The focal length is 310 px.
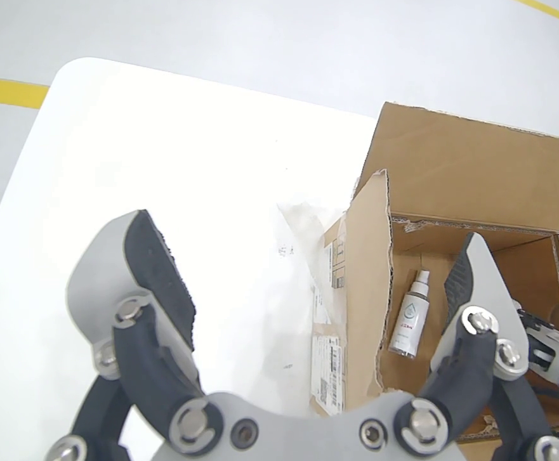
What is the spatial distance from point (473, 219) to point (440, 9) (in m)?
1.88

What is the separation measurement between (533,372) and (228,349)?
39.0 cm

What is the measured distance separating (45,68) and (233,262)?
50.08 inches

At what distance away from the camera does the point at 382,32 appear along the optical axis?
4.772 ft

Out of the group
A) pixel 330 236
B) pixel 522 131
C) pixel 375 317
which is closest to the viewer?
pixel 375 317

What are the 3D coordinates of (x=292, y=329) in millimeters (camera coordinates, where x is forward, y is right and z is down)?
(451, 19, 146)

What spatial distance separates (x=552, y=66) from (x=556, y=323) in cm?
213.0

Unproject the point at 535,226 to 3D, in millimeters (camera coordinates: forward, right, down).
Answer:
(357, 335, -4)

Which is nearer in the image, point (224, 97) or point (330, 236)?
point (330, 236)

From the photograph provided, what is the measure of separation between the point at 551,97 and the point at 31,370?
239.6cm

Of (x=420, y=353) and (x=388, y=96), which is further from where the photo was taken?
(x=388, y=96)

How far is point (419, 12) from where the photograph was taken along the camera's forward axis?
5.024 feet

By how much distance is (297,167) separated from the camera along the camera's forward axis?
0.52 meters

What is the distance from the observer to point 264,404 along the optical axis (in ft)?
1.39

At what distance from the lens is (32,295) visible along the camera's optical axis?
42.3cm

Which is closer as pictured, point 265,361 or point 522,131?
point 522,131

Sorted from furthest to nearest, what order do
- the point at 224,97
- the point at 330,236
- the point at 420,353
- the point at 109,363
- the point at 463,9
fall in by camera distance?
the point at 463,9 → the point at 224,97 → the point at 420,353 → the point at 330,236 → the point at 109,363

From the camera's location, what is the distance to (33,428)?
386 millimetres

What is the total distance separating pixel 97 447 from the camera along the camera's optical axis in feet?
0.24

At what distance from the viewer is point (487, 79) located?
148.0 cm

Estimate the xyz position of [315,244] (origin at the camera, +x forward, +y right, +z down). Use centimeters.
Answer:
(48.5, 5.8, 2.2)

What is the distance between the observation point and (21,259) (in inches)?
16.99

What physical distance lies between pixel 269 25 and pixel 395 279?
1374 millimetres
